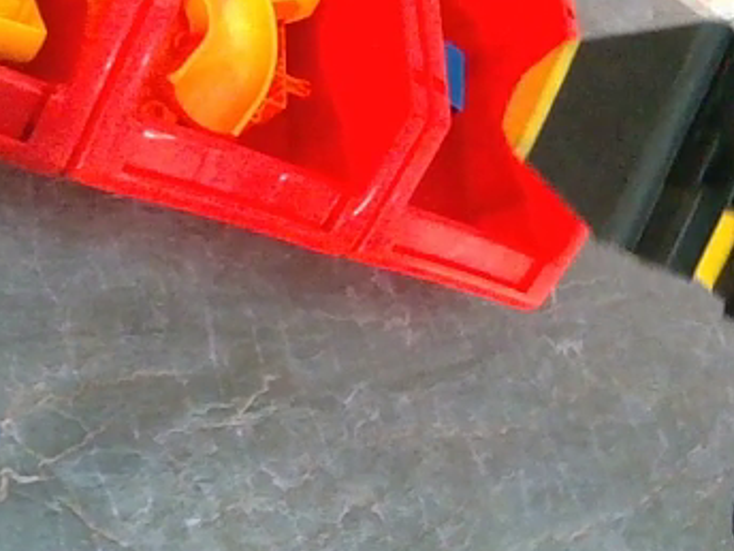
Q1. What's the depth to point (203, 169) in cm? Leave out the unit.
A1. 28.7

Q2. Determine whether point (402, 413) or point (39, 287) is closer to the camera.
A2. point (39, 287)

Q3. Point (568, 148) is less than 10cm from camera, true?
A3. no

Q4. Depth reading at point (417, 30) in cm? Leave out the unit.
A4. 33.3

